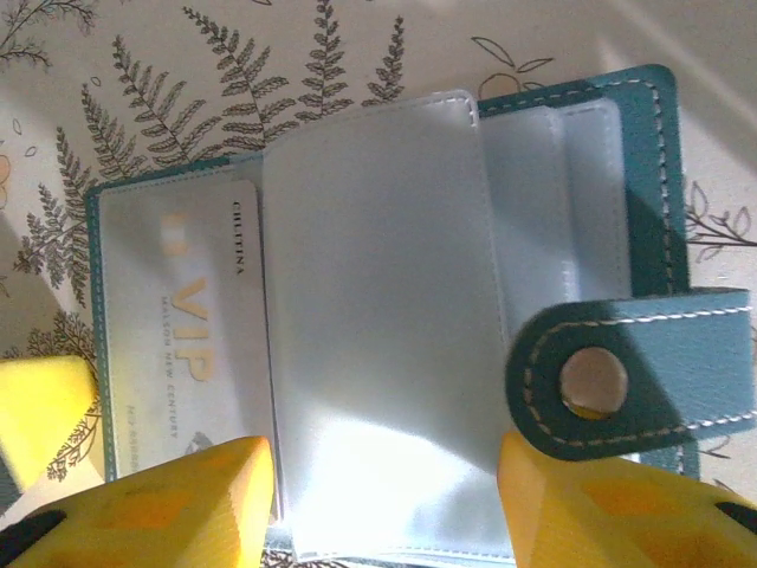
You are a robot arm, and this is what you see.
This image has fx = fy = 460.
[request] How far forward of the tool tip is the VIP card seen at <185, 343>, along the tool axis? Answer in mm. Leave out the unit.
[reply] 36
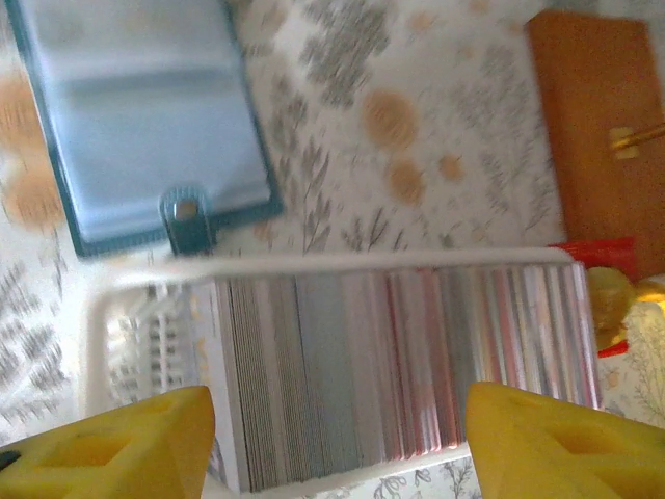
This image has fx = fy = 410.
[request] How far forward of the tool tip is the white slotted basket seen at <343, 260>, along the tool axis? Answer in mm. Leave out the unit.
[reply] 106
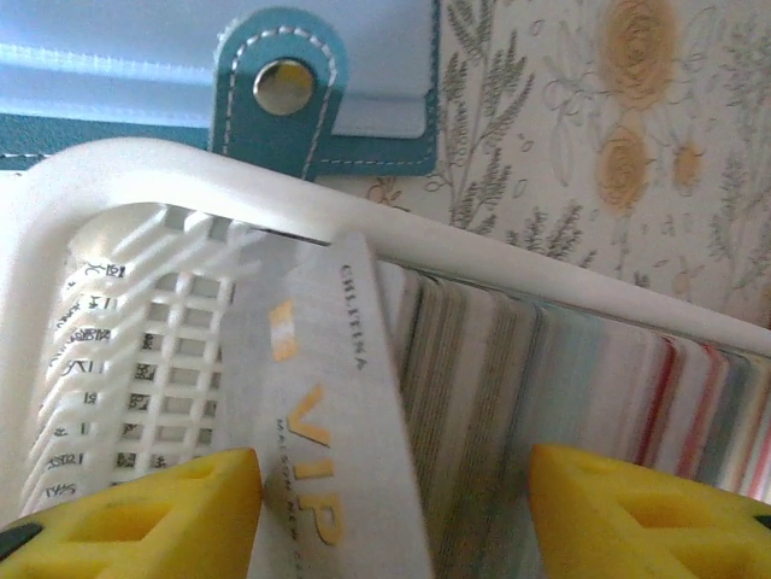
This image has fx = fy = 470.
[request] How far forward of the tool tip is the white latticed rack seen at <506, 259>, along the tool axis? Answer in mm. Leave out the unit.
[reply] 25
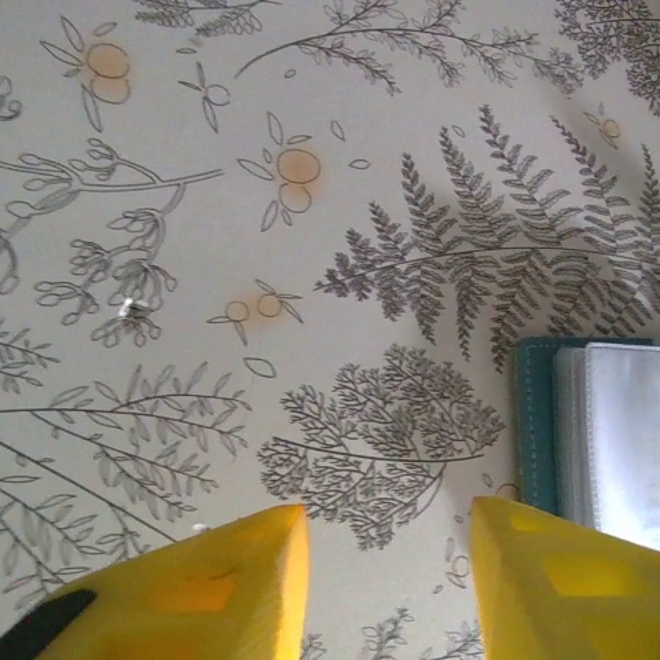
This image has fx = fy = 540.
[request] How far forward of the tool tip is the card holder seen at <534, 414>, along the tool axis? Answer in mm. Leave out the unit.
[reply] 74
